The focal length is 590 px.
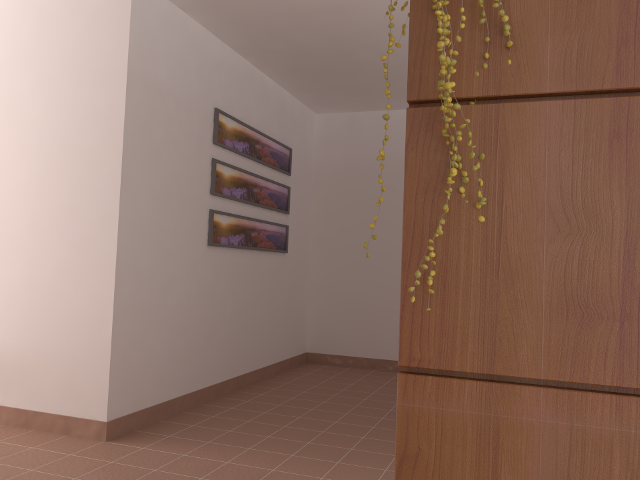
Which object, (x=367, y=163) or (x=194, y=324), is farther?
(x=367, y=163)

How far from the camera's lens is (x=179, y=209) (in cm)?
368

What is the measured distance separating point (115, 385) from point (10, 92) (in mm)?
1807

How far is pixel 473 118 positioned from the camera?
0.87 meters

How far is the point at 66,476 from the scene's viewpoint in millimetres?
2562

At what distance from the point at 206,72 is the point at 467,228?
342cm

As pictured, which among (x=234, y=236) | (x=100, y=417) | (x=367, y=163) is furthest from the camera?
(x=367, y=163)

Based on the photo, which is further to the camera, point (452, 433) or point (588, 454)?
point (452, 433)

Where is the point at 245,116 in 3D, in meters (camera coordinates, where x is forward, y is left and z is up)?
(4.51, 0.57, 0.94)

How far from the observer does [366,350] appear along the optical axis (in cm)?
572

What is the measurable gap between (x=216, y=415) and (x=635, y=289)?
3265 millimetres

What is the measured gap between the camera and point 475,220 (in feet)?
2.83

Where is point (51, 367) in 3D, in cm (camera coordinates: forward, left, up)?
(322, 146, -69)

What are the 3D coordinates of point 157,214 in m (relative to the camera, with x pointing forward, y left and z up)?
(3.46, 0.95, 0.15)

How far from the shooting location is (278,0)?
347 centimetres

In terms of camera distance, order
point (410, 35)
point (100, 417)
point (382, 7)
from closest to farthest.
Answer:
point (410, 35), point (100, 417), point (382, 7)

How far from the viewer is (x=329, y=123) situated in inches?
235

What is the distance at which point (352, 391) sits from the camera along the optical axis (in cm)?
461

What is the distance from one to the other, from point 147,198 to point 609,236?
2.91 meters

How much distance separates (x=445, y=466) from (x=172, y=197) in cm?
301

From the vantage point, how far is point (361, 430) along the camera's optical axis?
11.5 feet

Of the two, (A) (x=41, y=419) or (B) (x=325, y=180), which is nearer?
(A) (x=41, y=419)

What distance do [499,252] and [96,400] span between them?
280cm
